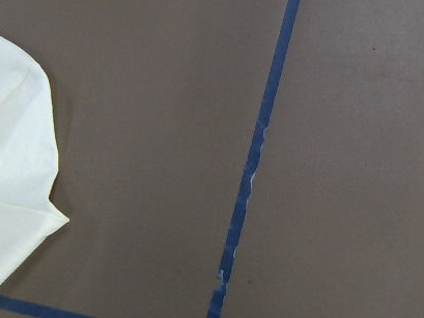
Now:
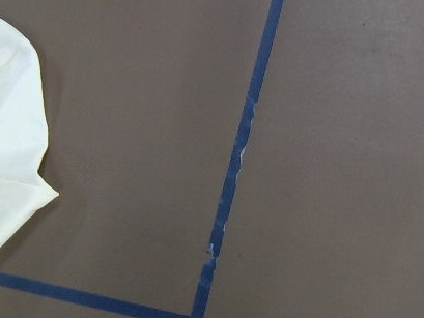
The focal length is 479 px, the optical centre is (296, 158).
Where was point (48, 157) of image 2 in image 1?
[58, 183]
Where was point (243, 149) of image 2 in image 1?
[253, 174]
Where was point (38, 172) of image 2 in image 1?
[49, 198]
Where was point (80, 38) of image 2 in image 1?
[90, 62]
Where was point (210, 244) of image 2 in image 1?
[221, 270]
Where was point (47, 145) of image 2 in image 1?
[57, 171]
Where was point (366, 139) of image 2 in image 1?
[376, 164]
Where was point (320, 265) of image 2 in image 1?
[330, 292]
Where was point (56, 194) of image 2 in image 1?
[66, 220]
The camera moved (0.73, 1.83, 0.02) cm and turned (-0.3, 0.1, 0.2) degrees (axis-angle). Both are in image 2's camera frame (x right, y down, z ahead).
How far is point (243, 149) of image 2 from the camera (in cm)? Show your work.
In image 1: (253, 174)
Lens distortion: small
With the camera's turn undone = (253, 174) rotated by (0.3, -0.1, -0.2) degrees = (252, 172)
Shift in y = 172 - 149 = 23 px
Pixels from centre = 172 - 158 = 14 px
Depth = (focal length · move down - pixels from centre · move ahead) / shift = (479 · 1.83 - 14 · 0.02) / 23 = (876.57 - 0.28) / 23 = 876.29 / 23 = 38.1 cm
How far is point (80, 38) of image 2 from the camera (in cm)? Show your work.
In image 1: (90, 62)
Lens distortion: small
With the camera's turn undone = (90, 62) rotated by (0.3, -0.1, -0.2) degrees = (88, 60)
Shift in y = 60 - 38 = 22 px
Pixels from centre = 60 - 158 = -98 px
Depth = (focal length · move down - pixels from centre · move ahead) / shift = (479 · 1.83 - (-98) · 0.02) / 22 = (876.57 - (-1.96)) / 22 = 878.53 / 22 = 39.9 cm
